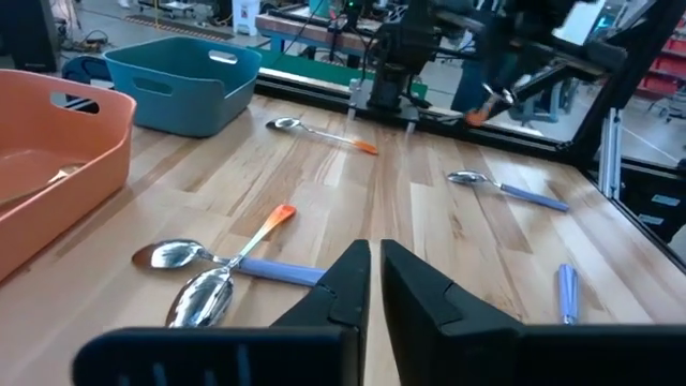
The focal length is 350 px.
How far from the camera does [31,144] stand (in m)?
0.32

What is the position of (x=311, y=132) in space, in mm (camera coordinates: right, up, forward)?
(-51, 96, 525)

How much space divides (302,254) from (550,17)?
1.031 feet

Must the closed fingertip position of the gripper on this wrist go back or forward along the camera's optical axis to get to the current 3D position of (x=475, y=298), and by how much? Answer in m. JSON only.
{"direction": "back", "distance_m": 0.042}

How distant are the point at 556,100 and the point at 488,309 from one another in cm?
311.3

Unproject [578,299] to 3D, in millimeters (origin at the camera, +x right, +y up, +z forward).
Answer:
(213, -95, 314)

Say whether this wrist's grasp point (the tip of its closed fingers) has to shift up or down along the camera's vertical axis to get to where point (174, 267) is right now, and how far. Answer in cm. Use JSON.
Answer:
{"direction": "down", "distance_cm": 3.4}

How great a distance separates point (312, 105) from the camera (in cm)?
62.7

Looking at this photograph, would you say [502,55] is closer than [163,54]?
Yes

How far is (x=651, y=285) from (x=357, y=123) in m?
0.44

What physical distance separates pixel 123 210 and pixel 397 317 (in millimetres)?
301

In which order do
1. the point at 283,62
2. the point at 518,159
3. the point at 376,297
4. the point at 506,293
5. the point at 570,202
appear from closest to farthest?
the point at 376,297
the point at 506,293
the point at 570,202
the point at 518,159
the point at 283,62

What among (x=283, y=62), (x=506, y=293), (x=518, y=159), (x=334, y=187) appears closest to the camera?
(x=506, y=293)

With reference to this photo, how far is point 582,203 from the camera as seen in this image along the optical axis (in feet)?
1.64

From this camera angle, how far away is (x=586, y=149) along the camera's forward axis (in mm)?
604

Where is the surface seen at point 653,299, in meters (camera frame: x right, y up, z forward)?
(0.303, -0.102, 0.338)

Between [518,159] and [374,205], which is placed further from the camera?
[518,159]

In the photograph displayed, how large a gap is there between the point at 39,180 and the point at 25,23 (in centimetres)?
329.0

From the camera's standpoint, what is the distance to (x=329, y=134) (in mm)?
534

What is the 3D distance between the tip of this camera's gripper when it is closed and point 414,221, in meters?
0.27

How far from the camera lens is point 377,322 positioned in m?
0.26

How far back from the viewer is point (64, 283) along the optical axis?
23.1cm

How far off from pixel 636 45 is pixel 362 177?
46.9 cm

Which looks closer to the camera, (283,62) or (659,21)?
(659,21)

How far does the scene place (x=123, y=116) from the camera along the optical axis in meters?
0.31

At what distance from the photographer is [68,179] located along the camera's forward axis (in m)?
0.24

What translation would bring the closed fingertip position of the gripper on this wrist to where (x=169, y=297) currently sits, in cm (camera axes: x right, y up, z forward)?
(-13.1, -5.1, 12.9)
